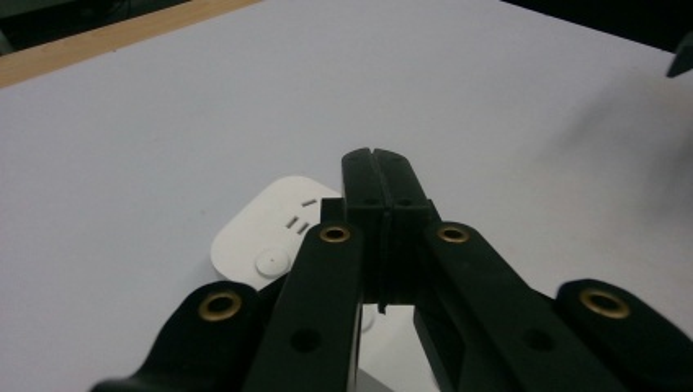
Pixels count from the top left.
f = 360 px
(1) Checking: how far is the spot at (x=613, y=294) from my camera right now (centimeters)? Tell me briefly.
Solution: The range from the camera to the spot at (x=613, y=294) is 6.0 centimeters.
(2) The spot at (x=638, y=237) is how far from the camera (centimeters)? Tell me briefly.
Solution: Seen from the camera, the spot at (x=638, y=237) lies at a depth of 21.1 centimeters.
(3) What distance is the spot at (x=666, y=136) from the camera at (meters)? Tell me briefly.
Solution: The range from the camera to the spot at (x=666, y=136) is 0.279 meters.
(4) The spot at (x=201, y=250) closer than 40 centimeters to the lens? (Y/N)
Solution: Y
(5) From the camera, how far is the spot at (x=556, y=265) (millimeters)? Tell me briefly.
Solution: The range from the camera to the spot at (x=556, y=265) is 195 millimeters.
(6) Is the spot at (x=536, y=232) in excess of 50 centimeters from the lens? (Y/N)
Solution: N
